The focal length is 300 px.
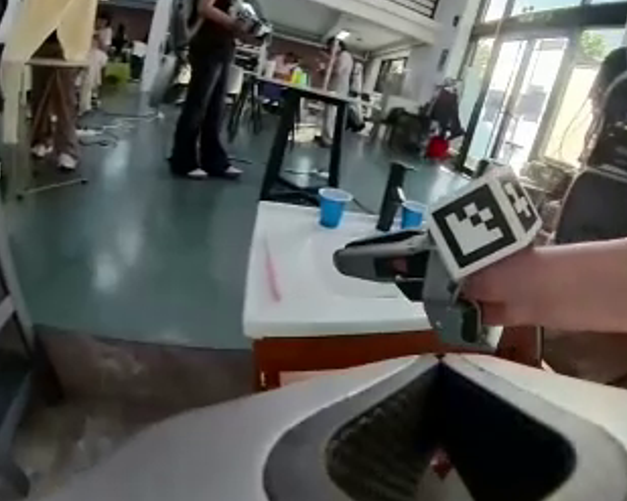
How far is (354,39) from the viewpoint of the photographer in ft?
18.193

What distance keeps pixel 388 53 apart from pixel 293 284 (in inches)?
261.65

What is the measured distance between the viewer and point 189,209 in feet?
5.849

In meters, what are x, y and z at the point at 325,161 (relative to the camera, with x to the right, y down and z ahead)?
(0.099, -0.951, 3.285)

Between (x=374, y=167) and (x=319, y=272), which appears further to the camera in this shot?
(x=374, y=167)

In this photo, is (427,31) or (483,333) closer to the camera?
(483,333)

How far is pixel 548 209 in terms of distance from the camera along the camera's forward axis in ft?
6.338

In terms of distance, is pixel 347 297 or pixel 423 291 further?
pixel 347 297

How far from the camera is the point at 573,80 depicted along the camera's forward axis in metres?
2.283

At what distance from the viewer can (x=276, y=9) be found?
5083 millimetres

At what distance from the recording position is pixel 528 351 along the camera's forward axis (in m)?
0.541

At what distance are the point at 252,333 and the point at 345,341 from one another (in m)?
0.133

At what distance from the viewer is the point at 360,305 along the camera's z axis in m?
0.483

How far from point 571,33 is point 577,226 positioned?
340.8 cm

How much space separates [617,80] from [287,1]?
593.0 centimetres

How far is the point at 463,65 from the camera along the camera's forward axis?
4.390m

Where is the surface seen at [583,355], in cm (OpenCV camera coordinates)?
(125.9, 59.6, 109.8)

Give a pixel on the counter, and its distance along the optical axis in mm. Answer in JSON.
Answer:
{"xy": [305, 284], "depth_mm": 521}
